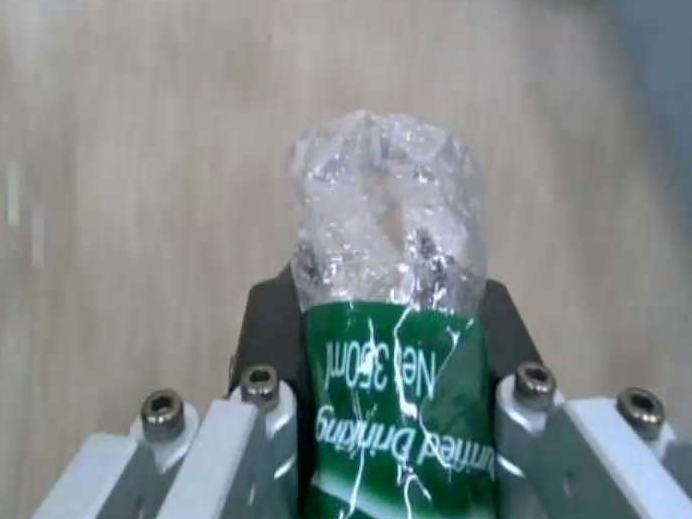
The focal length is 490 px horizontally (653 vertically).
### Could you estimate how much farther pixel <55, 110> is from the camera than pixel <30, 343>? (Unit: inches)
3.7 inches

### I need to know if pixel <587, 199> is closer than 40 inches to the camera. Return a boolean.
true

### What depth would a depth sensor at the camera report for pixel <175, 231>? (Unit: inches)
13.3 inches

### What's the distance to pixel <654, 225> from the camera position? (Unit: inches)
19.0 inches

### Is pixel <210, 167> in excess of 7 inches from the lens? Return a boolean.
true

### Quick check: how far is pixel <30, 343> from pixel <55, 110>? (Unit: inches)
6.3 inches

